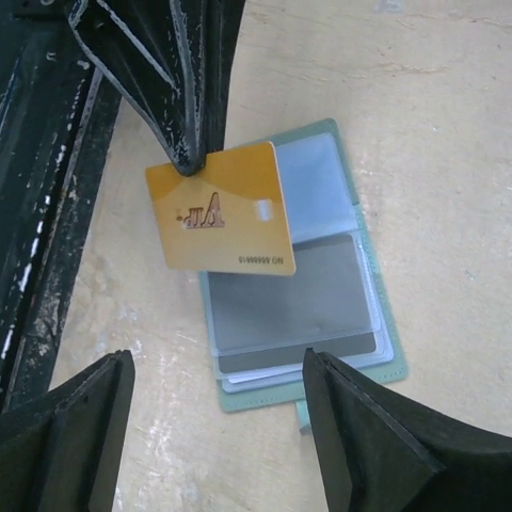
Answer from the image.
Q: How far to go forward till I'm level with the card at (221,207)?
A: 8.2 centimetres
